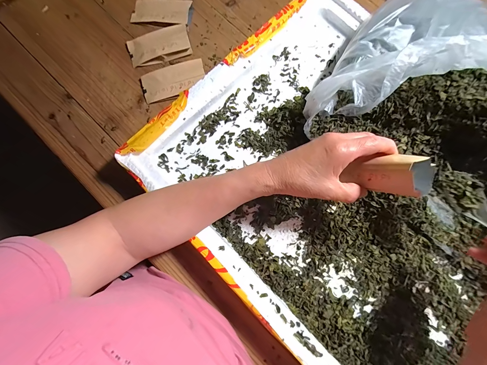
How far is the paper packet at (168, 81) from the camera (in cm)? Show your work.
Endpoints: (143, 91), (204, 71)
Real size ~ 10.9 cm
Size in pixels = sqrt((204 - 143)**2 + (91 - 71)**2) = 64 px
Focal length ~ 230 px
Distance = focal length * real size / size in pixels = 230 * 10.9 / 64 = 39.2 cm
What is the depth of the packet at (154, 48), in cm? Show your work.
Endpoints: (130, 56), (187, 34)
Real size ~ 10.7 cm
Size in pixels = sqrt((187 - 130)**2 + (56 - 34)**2) = 61 px
Distance = focal length * real size / size in pixels = 230 * 10.7 / 61 = 40.3 cm
